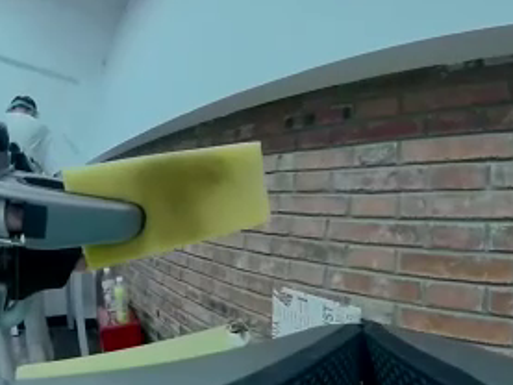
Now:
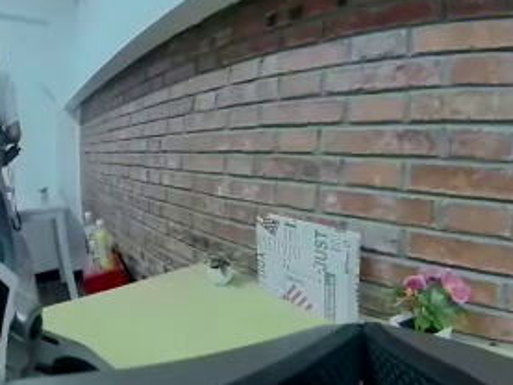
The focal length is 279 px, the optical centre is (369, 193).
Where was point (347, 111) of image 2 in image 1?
[350, 207]
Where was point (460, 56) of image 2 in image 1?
[438, 165]
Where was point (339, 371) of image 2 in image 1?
on the gripper
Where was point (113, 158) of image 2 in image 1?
hidden
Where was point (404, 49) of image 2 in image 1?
[395, 158]
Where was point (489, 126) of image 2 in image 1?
[462, 223]
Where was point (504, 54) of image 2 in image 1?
[473, 164]
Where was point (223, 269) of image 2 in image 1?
[242, 334]
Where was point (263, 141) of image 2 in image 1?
[280, 225]
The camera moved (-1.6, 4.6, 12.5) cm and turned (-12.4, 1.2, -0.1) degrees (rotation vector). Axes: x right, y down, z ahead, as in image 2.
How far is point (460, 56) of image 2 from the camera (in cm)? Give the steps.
In image 1: (438, 165)
Lens distortion: too large to triangulate
Depth by eye ~ 41.3 cm
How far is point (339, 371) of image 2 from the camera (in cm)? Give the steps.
In image 1: it moves with the camera, so can't triangulate
Depth by eye ~ 8.5 cm
